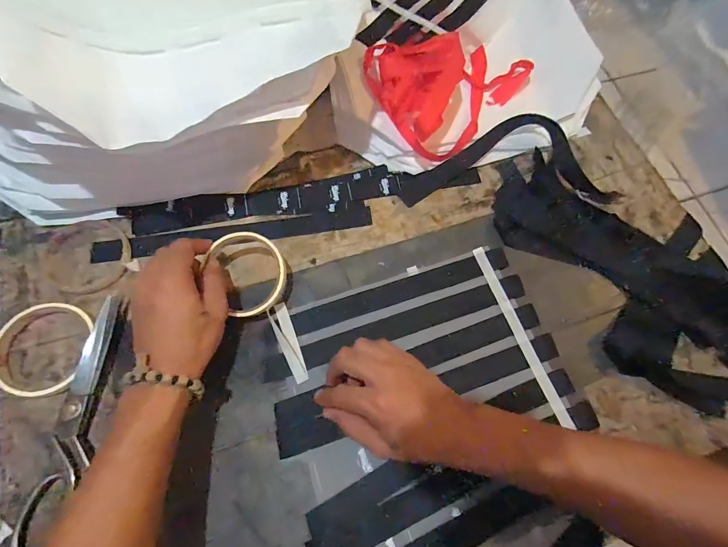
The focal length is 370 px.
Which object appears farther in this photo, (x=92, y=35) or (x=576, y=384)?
(x=576, y=384)

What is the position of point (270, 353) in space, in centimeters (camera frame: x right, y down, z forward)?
(-9.5, 8.2, 37.5)

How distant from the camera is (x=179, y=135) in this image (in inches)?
12.55

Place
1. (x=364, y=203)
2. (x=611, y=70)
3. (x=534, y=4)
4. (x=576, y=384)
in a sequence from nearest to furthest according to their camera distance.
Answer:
(x=576, y=384)
(x=364, y=203)
(x=534, y=4)
(x=611, y=70)

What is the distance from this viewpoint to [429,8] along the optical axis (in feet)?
1.668

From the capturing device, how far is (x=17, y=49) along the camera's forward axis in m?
0.274

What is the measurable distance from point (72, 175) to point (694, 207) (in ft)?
4.064

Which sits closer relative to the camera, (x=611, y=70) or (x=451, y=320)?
(x=451, y=320)

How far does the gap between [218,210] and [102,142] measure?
14.9 centimetres

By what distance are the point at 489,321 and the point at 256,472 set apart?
0.278m

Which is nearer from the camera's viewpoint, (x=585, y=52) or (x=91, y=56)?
(x=91, y=56)

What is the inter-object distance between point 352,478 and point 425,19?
22.23 inches

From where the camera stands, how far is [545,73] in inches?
18.61

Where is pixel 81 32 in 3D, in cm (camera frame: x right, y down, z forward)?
(-23.1, -19.7, 30.1)

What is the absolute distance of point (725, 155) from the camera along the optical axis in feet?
3.296

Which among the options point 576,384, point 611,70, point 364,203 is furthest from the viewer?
point 611,70

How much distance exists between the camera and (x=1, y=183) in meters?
0.391

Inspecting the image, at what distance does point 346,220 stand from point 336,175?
62 millimetres

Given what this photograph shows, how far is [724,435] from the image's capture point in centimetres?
34.8

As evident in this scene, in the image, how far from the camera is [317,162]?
46.6 cm

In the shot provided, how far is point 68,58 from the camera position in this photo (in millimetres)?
293

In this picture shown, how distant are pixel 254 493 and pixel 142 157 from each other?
0.359 m

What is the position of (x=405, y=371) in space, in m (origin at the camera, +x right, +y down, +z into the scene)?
(0.035, 0.084, 0.313)
